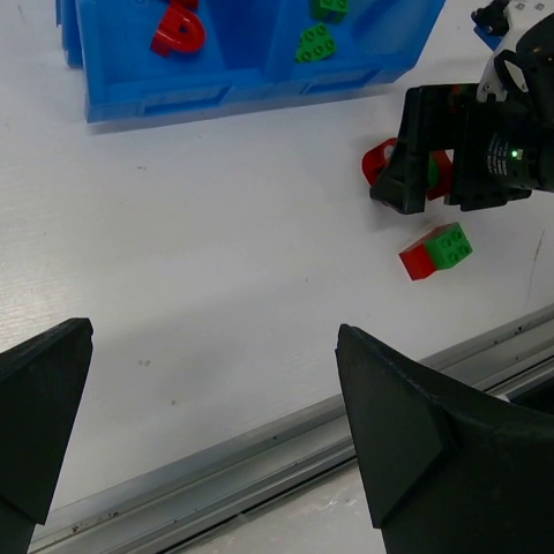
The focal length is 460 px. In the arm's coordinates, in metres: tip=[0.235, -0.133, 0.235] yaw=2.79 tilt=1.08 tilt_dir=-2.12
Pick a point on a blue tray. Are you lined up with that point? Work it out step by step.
Blue tray: at (246, 64)
Spot straight below the gripper: (123, 345)
Gap right in the image ≈ 0.085 m
Gap up in the image ≈ 0.235 m
Image right, in the arm's axes = (cos(yaw), sin(yaw)) = (cos(2.79), sin(2.79)) = (-0.939, 0.344)
Image up, in the arm's axes = (-sin(yaw), cos(yaw)) = (-0.344, -0.939)
Move = gap right × image right + gap up × image up = 0.085 × (-0.939, 0.344) + 0.235 × (-0.344, -0.939) = (-0.161, -0.191) m
Goal = tip + move = (0.235, -0.133) + (-0.161, -0.191) = (0.074, -0.324) m
Length of the move = √((-0.161)² + (-0.191)²) = 0.250 m
Lined up (within 0.02 m)? 0.250 ≥ 0.02, so no
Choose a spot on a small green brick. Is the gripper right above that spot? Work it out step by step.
Small green brick: at (334, 16)
Spot straight below the gripper: (123, 345)
Gap right in the image ≈ 0.189 m
Gap up in the image ≈ 0.327 m
Image right, in the arm's axes = (cos(yaw), sin(yaw)) = (cos(2.79), sin(2.79)) = (-0.939, 0.344)
Image up, in the arm's axes = (-sin(yaw), cos(yaw)) = (-0.344, -0.939)
Move = gap right × image right + gap up × image up = 0.189 × (-0.939, 0.344) + 0.327 × (-0.344, -0.939) = (-0.290, -0.242) m
Goal = tip + move = (0.235, -0.133) + (-0.290, -0.242) = (-0.055, -0.375) m
Length of the move = √((-0.290)² + (-0.242)²) = 0.378 m
Lined up (within 0.02 m)? 0.378 ≥ 0.02, so no
